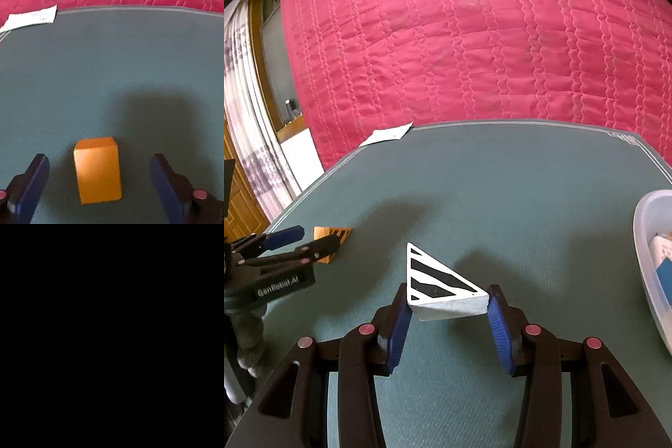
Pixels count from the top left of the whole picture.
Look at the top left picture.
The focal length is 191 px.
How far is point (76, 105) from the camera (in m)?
0.197
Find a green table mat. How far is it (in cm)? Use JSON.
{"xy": [130, 62], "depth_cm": 25.1}
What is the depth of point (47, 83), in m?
0.228
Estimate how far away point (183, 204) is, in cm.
6.7
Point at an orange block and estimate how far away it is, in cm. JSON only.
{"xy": [97, 172], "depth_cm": 11.8}
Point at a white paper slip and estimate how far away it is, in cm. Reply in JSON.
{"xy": [30, 20], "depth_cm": 41.6}
